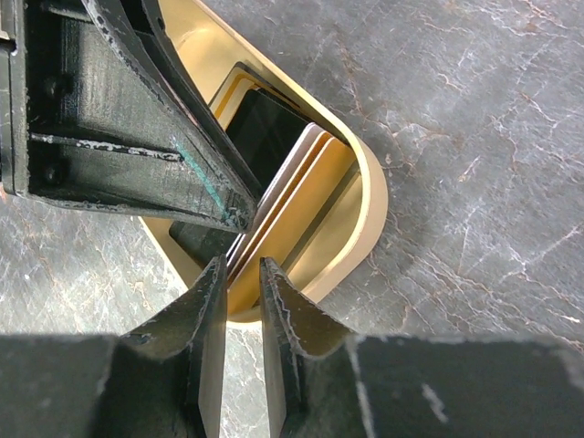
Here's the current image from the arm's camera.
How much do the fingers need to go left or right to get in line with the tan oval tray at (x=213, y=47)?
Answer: left by 19 mm
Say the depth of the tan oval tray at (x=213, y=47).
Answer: 236 mm
